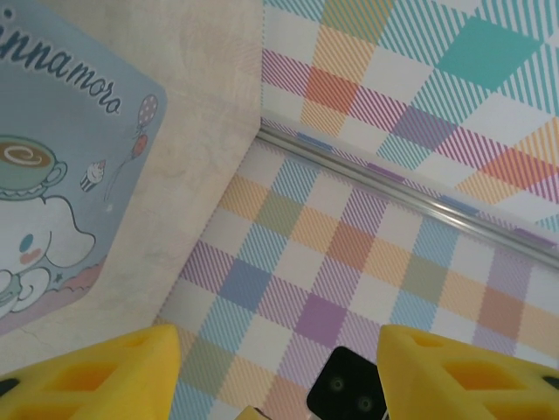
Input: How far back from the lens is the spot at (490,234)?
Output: 77.0 cm
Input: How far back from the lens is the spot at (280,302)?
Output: 72.2 cm
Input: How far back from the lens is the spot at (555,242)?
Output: 73.5 cm
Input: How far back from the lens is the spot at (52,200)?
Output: 13.9 cm
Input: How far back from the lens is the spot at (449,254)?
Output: 77.2 cm
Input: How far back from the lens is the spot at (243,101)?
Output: 57.2 cm
